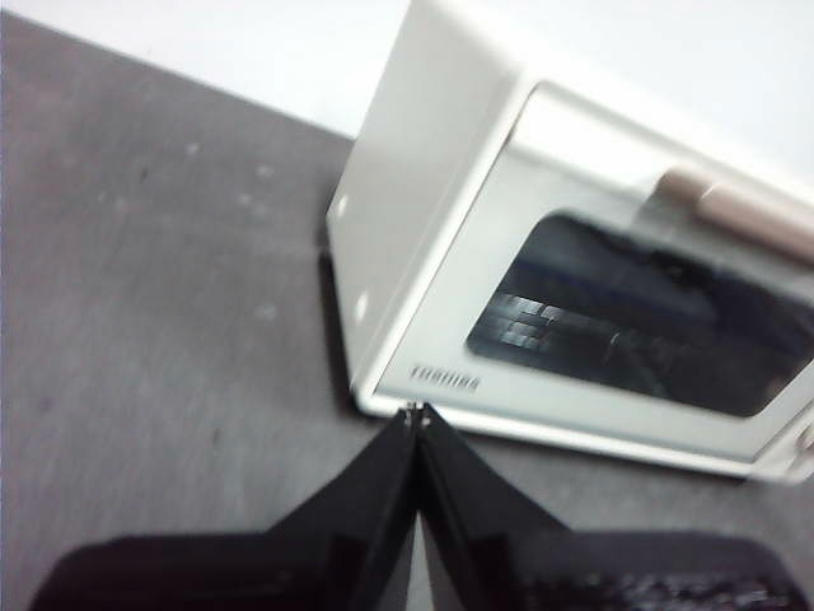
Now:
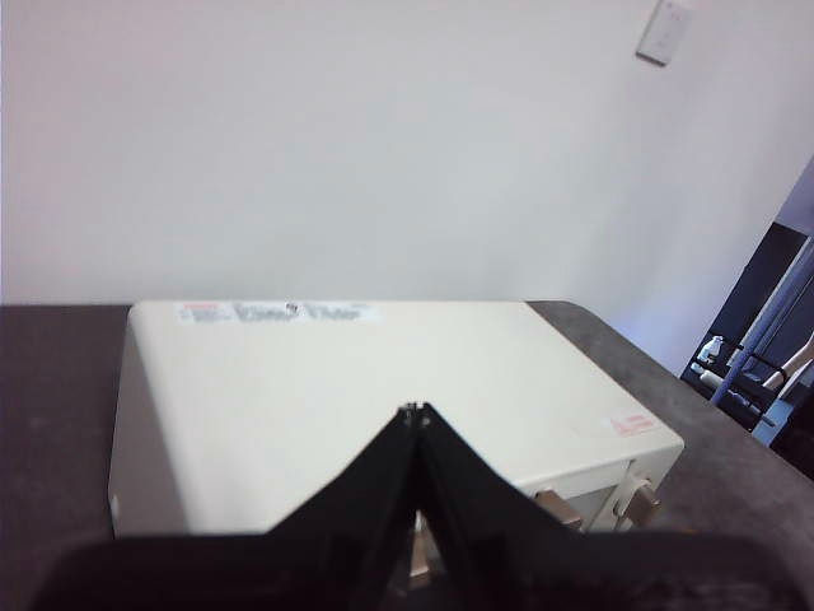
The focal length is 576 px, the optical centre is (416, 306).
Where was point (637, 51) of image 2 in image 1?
out of view
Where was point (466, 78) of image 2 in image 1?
out of view
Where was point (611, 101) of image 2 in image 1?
out of view
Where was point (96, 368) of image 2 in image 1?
[318, 164]
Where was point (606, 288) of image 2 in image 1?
out of view
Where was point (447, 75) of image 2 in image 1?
out of view
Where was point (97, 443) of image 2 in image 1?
[315, 208]
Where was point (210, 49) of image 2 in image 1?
out of view
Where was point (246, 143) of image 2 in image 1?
out of view
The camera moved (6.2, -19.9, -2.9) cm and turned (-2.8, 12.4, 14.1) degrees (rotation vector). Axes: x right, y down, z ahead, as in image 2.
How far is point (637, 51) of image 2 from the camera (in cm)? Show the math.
In image 1: out of view, so can't triangulate
Depth by eye ~ 85.5 cm
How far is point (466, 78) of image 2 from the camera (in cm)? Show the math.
In image 1: out of view, so can't triangulate
Depth by eye ~ 74.0 cm
